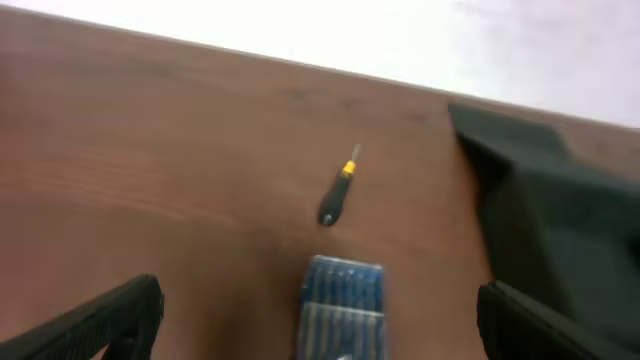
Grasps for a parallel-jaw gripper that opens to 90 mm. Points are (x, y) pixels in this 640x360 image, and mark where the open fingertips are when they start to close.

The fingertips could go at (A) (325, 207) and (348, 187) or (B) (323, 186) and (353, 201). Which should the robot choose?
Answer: B

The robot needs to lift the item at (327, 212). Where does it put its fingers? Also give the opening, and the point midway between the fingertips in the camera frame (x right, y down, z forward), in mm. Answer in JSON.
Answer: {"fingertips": [[323, 188], [353, 201]], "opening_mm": 38, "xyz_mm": [18, 17, 372]}

